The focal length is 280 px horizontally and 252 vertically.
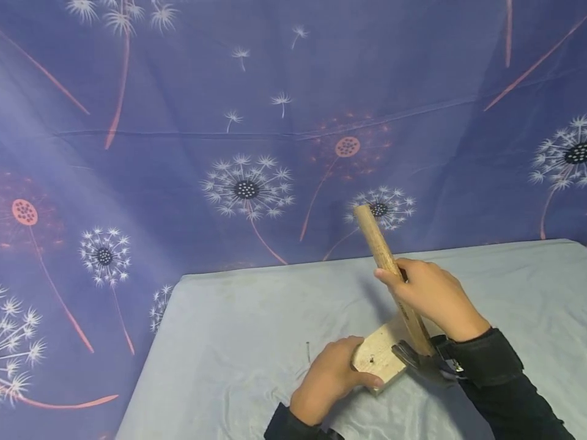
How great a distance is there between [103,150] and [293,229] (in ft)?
1.27

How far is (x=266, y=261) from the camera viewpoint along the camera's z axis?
28.26 inches

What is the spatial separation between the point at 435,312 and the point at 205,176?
432mm

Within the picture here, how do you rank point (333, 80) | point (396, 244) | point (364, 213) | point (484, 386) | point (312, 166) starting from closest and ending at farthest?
point (484, 386)
point (333, 80)
point (364, 213)
point (312, 166)
point (396, 244)

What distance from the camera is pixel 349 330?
572 mm

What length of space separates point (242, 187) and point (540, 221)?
659mm

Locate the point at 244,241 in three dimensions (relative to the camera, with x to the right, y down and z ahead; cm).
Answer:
(-11.3, 5.4, 65.5)

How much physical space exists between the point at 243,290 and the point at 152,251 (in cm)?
23.7

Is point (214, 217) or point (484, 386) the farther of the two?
point (214, 217)

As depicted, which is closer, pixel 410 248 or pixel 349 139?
pixel 349 139

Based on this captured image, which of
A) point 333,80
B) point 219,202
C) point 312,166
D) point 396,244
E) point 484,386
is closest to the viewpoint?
point 484,386

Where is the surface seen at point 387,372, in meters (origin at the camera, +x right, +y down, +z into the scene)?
(0.156, 0.278, 0.469)

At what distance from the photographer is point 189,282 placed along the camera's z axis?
74.7cm

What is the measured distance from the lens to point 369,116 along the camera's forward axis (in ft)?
1.44

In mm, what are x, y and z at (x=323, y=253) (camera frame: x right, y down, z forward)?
(73, 90, 690)

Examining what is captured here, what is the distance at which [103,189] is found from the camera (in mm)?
535

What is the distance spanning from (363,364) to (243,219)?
372mm

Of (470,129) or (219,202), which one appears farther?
(219,202)

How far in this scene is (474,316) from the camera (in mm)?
342

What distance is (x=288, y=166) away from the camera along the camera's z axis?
0.51 metres

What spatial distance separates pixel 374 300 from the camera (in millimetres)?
613

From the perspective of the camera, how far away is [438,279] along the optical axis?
0.38 m

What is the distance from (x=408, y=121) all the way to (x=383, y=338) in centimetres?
41.1
